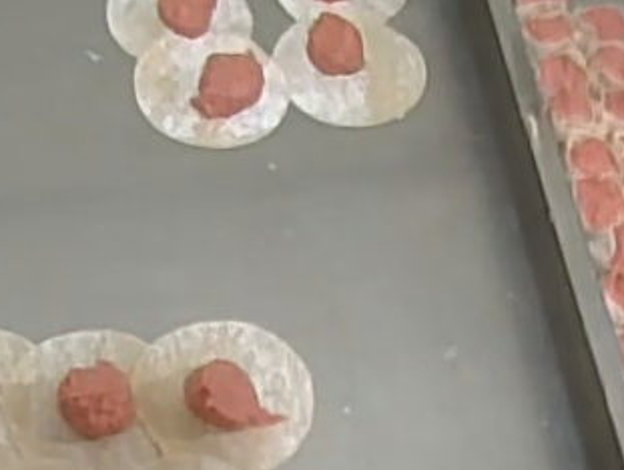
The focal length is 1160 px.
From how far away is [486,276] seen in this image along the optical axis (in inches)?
24.26

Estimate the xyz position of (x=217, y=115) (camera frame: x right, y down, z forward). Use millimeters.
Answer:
(-53, -67, 648)

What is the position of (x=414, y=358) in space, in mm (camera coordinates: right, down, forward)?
(51, 61, 583)

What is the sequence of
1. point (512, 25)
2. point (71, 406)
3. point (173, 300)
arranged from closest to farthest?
point (71, 406)
point (173, 300)
point (512, 25)

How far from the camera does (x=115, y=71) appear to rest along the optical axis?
66.2cm

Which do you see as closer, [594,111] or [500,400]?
[500,400]

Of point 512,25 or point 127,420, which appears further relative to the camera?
point 512,25

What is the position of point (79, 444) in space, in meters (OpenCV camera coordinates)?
(-0.109, 0.099, 0.538)

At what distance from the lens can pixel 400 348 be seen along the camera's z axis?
0.585 meters

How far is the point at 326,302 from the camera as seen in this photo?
0.593 metres

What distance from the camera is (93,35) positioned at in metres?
0.678

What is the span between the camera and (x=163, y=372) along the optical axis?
22.13 inches

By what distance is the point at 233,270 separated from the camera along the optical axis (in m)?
0.599

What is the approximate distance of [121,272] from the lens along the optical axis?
23.31 inches

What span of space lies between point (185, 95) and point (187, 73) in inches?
0.67

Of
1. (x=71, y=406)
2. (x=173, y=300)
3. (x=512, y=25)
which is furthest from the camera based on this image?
(x=512, y=25)

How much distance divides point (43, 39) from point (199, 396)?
25.9cm

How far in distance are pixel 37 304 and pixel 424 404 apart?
0.200 metres

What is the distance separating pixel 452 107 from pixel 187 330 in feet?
0.696

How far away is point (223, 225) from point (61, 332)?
103 millimetres

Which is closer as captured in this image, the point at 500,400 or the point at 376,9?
the point at 500,400

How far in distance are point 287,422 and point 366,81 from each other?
21.6 centimetres

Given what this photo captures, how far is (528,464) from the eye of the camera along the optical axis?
1.856ft
